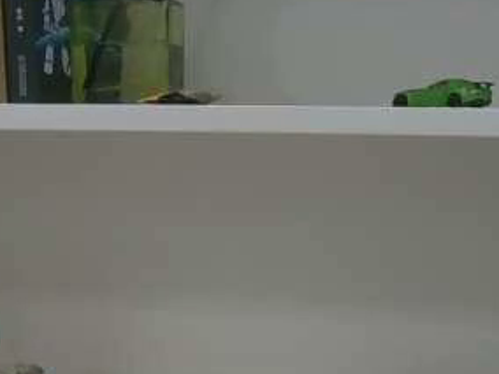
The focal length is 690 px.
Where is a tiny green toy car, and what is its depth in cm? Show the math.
Location: (454, 90)
Endpoints: (397, 93), (491, 93)
Size in the image = 491 - 397 = 94 px
Real size ~ 7.5 cm
Depth = focal length * real size / size in the image = 690 * 7.5 / 94 = 55.1 cm
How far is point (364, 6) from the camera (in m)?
0.66
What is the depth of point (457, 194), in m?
0.69
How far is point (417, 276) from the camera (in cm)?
71.5
